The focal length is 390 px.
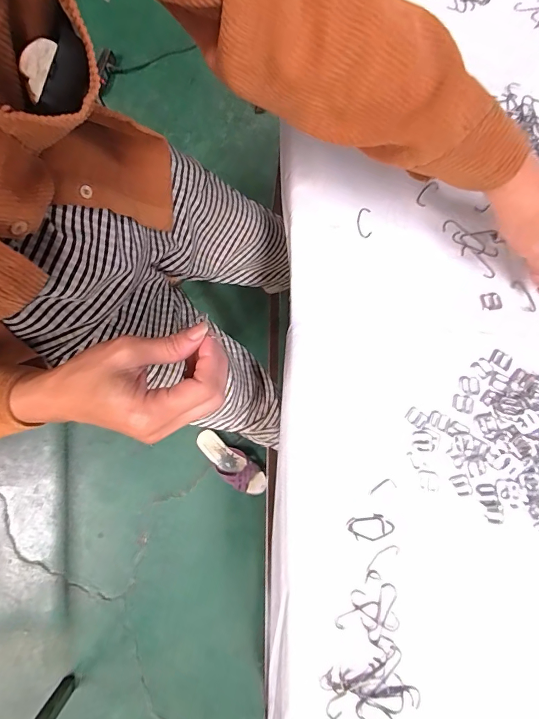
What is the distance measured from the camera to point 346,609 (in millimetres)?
341

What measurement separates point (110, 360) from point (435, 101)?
270 mm

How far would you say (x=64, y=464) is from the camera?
3.587ft

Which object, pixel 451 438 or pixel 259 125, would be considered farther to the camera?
pixel 259 125

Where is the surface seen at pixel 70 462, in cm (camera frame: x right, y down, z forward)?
(-56.6, 28.4, 108.6)

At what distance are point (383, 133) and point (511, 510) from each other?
32.5 cm

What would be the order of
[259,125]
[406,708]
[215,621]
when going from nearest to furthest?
[406,708]
[215,621]
[259,125]

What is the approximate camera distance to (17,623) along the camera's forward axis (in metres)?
1.066

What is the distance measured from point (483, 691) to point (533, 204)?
1.233 ft

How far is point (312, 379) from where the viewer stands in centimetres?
36.7

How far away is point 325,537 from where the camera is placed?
34.7 cm

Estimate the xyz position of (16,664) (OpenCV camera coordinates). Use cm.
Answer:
(-64.9, 76.5, 102.8)

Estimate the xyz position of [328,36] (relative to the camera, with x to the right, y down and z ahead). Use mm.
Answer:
(36, -201, 222)

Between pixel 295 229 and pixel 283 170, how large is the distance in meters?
0.073

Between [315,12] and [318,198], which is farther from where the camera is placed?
[318,198]

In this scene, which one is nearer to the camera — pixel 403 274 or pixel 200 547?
pixel 403 274

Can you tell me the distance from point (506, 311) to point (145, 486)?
39.62 inches

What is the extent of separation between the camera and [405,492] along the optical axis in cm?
35.6

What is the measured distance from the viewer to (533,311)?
38.2cm

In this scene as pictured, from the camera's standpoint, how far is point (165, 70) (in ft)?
4.417

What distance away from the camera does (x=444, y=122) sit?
0.247 m

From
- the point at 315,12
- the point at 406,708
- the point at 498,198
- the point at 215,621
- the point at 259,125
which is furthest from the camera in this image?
the point at 259,125

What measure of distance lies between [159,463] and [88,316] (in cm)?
81.2
